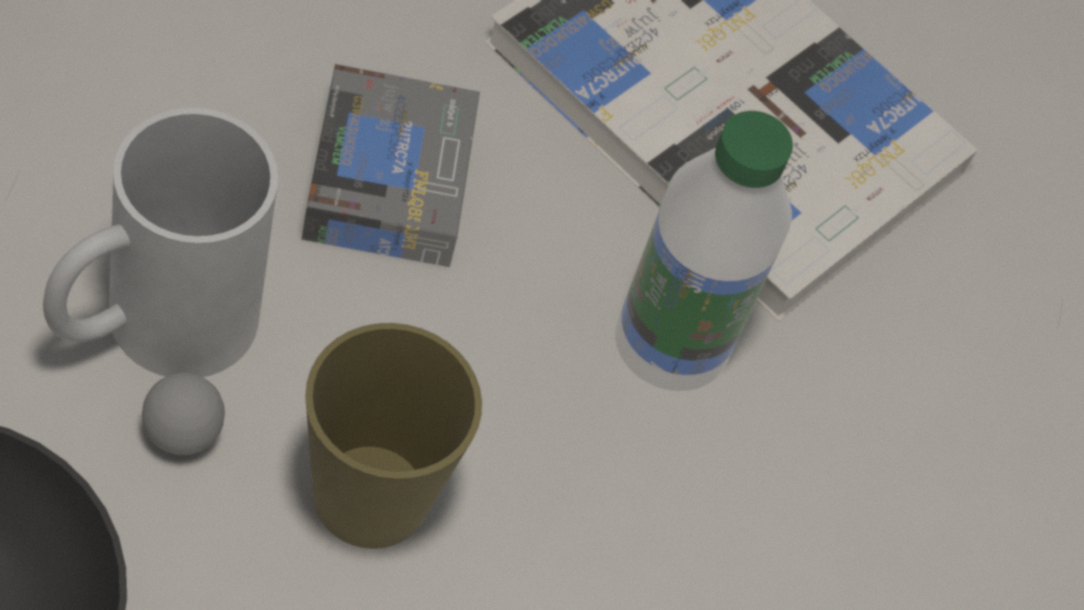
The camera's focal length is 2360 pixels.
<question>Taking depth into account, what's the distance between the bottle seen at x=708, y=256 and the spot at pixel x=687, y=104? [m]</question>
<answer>0.173 meters</answer>
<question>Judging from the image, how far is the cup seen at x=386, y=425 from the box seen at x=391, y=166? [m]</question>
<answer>0.133 meters</answer>
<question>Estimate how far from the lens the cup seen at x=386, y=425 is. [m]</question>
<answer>1.027 meters</answer>
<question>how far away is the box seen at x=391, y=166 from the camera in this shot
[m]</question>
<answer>1.091 meters</answer>
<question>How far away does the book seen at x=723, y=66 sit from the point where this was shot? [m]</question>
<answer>1.164 meters</answer>
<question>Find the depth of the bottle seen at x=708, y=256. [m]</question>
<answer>0.993 meters</answer>
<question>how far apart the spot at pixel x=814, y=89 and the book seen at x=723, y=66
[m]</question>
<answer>0.047 meters</answer>
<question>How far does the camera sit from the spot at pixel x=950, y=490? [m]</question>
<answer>1.084 meters</answer>
